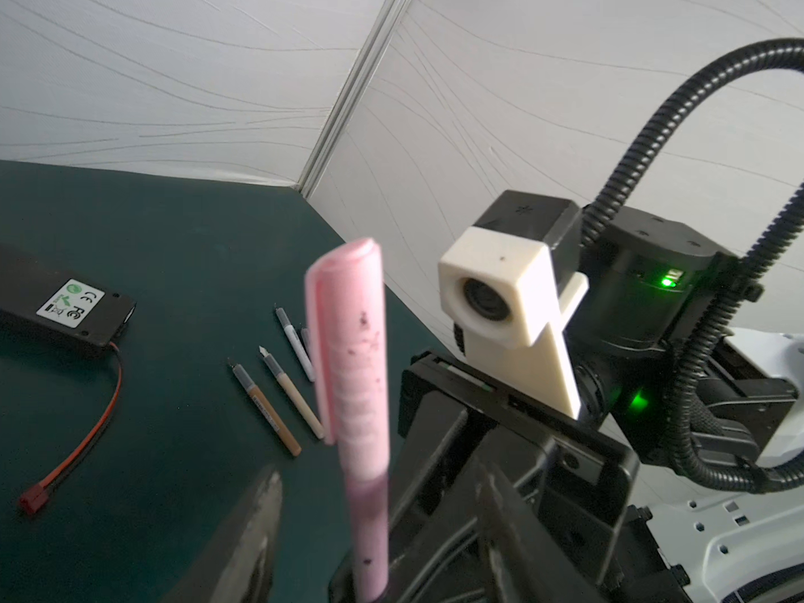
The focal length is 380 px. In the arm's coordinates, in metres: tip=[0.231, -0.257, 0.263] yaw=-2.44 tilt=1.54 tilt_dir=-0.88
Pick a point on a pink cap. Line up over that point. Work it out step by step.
Pink cap: at (347, 343)
Spot straight below the gripper: (372, 490)
Gap right in the image ≈ -0.024 m
Gap up in the image ≈ 0.004 m
Image right, in the arm's axes = (cos(yaw), sin(yaw)) = (cos(-2.44), sin(-2.44)) = (-0.764, -0.645)
Image up, in the arm's axes = (-sin(yaw), cos(yaw)) = (0.645, -0.764)
Move = gap right × image right + gap up × image up = -0.024 × (-0.764, -0.645) + 0.004 × (0.645, -0.764) = (0.021, 0.012) m
New position = tip + move = (0.231, -0.257) + (0.021, 0.012) = (0.252, -0.245) m
Distance to move = √(0.021² + 0.012²) = 0.024 m
Lined up before the move (within 0.02 m)? 0.024 ≥ 0.02, so no
